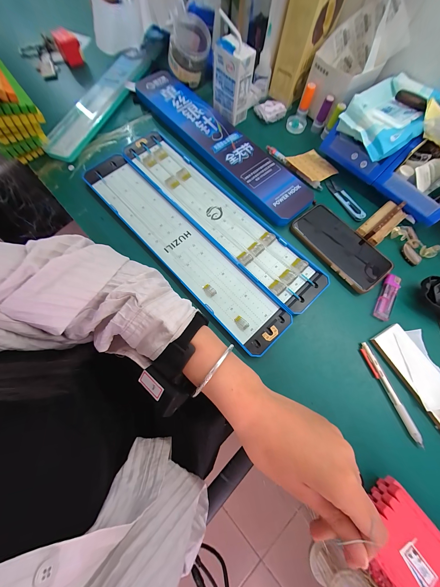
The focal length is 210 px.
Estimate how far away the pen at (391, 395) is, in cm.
29.1
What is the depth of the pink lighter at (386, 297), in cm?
33.6
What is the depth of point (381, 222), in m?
0.350
